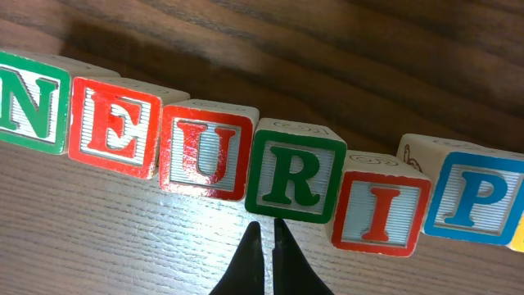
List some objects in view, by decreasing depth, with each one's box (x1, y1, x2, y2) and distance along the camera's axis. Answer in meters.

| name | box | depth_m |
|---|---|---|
| wooden alphabet block | [327, 151, 431, 256] | 0.088 |
| wooden alphabet block | [160, 99, 259, 201] | 0.088 |
| wooden alphabet block | [69, 77, 189, 179] | 0.087 |
| wooden alphabet block | [245, 119, 346, 224] | 0.087 |
| wooden alphabet block | [0, 49, 120, 154] | 0.086 |
| wooden alphabet block | [397, 134, 524, 245] | 0.086 |

